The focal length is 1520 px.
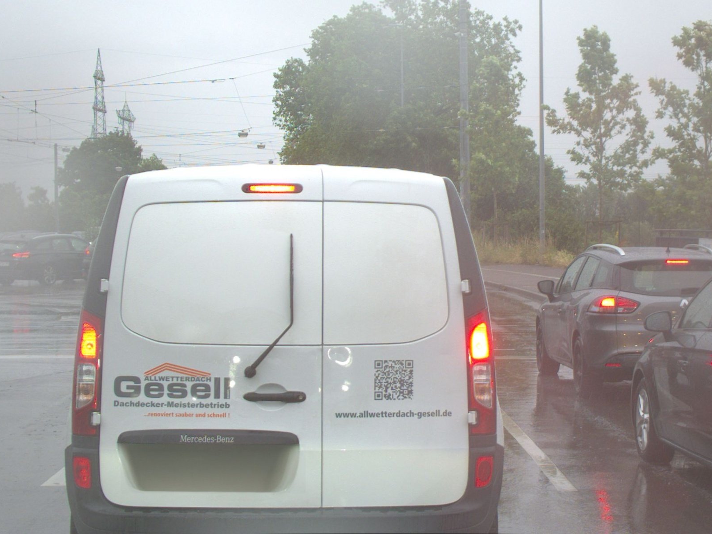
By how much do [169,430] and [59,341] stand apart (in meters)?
0.54

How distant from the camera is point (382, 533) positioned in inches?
223

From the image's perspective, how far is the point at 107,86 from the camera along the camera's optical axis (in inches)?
228

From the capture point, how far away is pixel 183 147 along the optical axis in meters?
5.74

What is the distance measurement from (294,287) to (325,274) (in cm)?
13

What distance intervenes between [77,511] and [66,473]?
150 mm

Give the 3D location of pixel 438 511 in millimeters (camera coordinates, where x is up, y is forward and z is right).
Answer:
(-922, 5776, 314)

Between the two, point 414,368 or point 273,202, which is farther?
point 273,202

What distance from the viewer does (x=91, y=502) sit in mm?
5761

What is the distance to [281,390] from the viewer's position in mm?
5763

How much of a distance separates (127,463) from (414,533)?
1115 mm

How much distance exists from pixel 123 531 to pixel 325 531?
0.76 m

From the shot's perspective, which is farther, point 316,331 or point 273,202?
point 273,202

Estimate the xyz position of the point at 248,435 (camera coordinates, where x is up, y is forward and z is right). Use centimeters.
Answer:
(-63, 576, -41)

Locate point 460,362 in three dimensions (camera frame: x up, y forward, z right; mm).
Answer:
(-359, 5807, 397)

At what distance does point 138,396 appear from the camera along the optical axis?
5771 mm

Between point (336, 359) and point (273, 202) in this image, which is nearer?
point (336, 359)

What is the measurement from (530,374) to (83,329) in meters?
1.71

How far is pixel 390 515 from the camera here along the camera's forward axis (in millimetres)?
5755

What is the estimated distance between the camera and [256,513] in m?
5.74

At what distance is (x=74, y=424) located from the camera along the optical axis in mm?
5944
